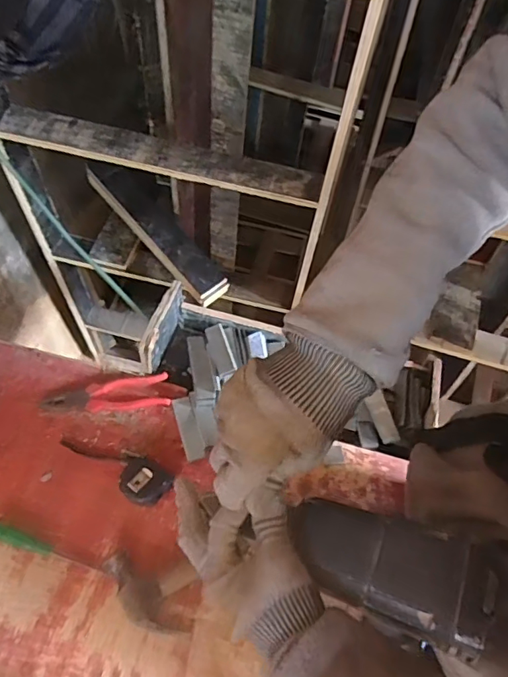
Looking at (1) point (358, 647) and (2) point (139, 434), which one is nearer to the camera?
(1) point (358, 647)

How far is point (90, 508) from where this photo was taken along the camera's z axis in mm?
723

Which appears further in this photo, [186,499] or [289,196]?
[289,196]

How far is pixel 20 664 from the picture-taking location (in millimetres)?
623

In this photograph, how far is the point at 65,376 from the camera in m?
0.804

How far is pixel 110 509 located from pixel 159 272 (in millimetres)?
508

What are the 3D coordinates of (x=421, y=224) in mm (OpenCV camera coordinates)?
(112, -76, 339)

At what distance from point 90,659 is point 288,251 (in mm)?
1379

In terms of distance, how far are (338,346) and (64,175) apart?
109.7cm

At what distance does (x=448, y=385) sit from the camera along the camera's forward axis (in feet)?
4.239

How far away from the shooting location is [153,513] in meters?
0.725

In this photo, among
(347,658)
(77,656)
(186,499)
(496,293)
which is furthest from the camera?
(496,293)

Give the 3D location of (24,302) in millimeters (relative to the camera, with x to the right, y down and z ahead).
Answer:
(-517, -81, 1145)

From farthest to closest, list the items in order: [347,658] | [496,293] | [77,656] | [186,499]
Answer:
[496,293]
[77,656]
[186,499]
[347,658]

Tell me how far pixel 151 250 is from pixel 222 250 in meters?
0.155

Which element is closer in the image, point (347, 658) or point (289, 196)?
point (347, 658)

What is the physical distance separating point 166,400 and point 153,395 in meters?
0.026

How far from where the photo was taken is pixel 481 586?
0.342 meters

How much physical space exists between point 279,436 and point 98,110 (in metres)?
1.158

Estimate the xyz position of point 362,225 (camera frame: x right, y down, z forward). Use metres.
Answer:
(0.077, -0.080, 0.362)

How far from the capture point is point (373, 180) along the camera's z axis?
1.945 m

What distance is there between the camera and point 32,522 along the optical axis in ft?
2.312

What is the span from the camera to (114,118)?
1.253 m
